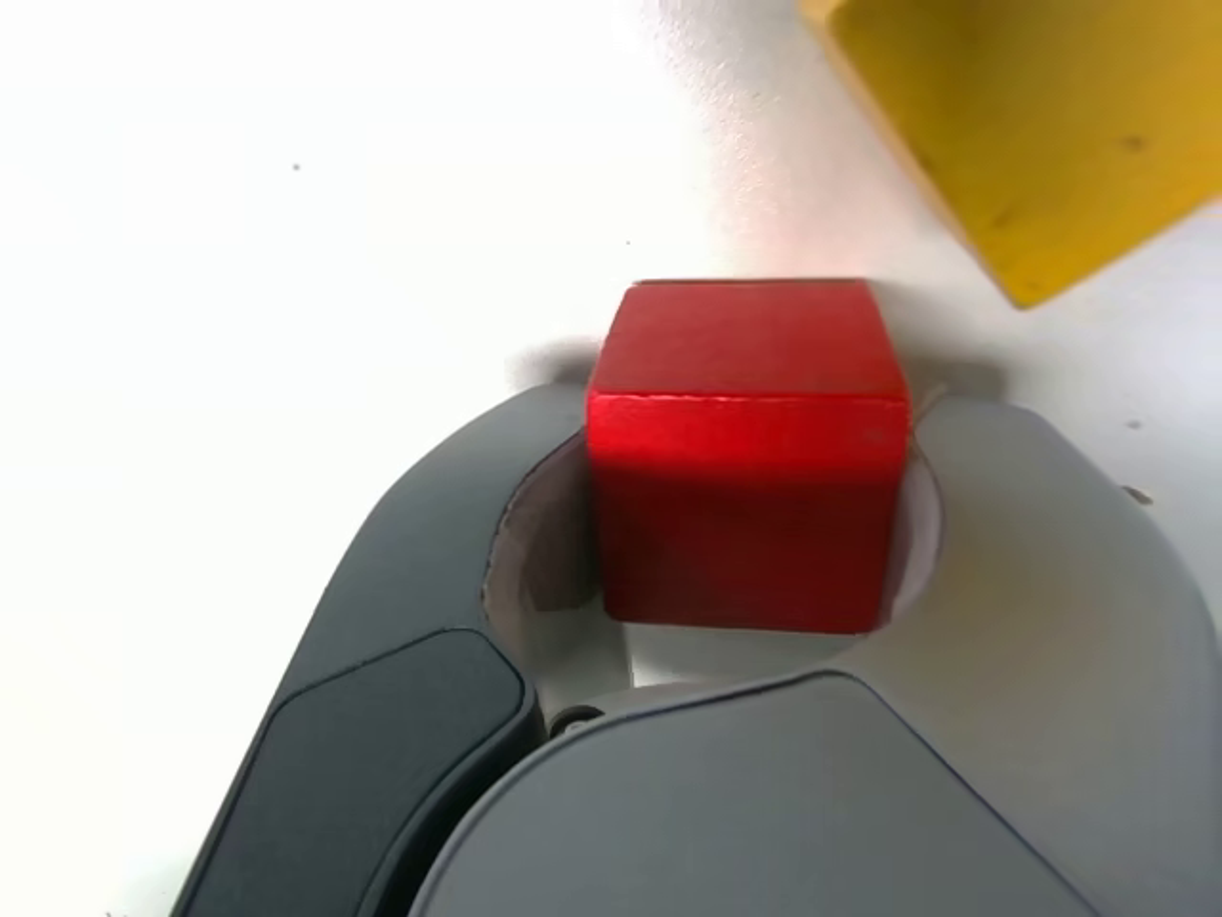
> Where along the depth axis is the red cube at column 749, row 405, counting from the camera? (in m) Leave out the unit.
0.091
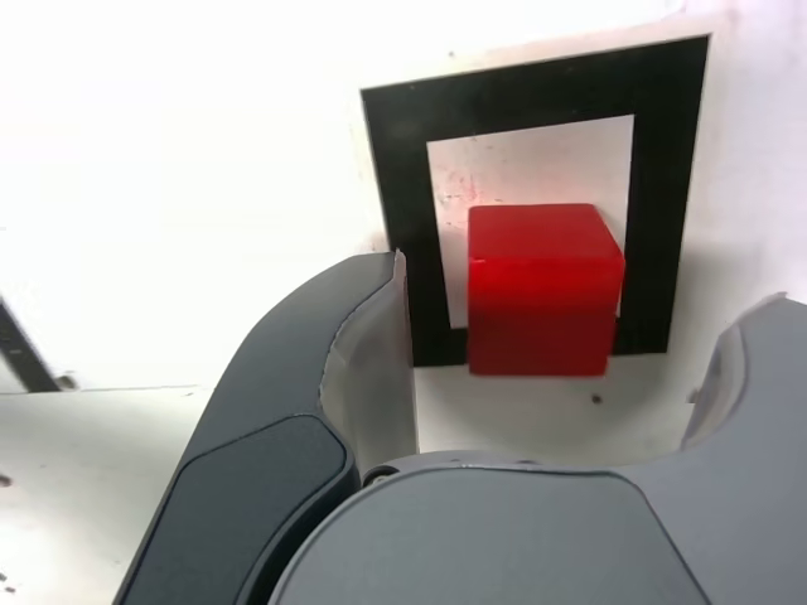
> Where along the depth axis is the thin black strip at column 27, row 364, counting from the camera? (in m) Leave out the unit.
0.227
